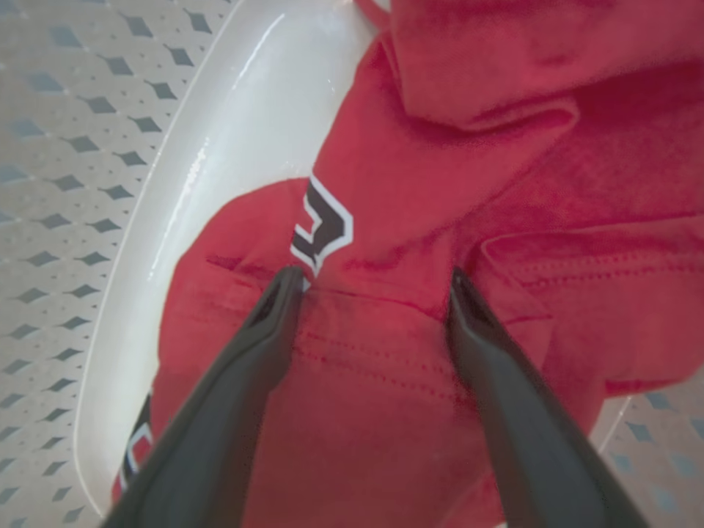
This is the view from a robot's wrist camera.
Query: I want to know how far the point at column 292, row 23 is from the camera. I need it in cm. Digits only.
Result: 13.4
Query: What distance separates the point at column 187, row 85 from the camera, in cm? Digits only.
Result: 13.2
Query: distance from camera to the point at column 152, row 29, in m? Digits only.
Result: 0.115
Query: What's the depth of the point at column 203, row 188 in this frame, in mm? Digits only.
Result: 147
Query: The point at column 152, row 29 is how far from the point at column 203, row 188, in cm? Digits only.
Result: 5.5
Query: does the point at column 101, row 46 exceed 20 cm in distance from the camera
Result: No
